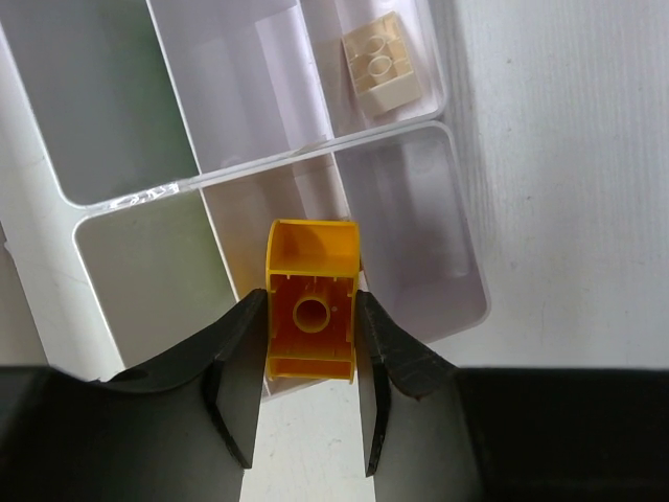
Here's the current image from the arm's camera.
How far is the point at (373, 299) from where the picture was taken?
13.1 centimeters.

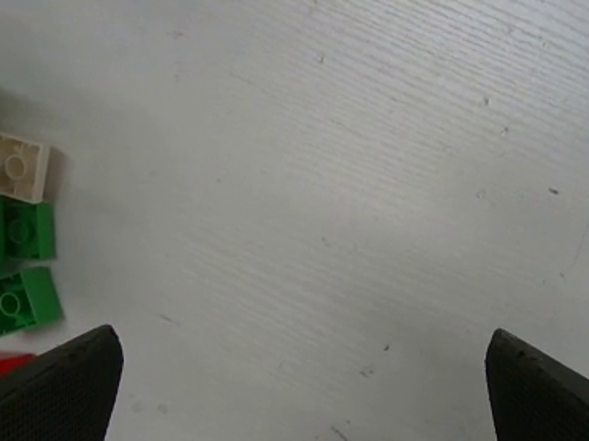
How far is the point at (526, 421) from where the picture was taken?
11.4 centimeters.

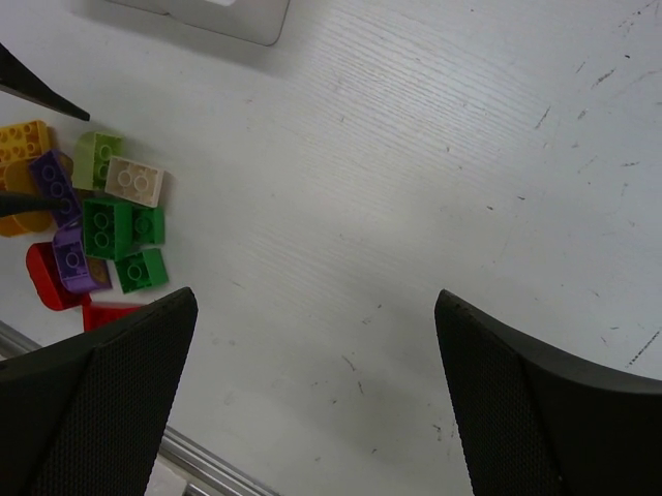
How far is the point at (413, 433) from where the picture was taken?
32.3 centimeters.

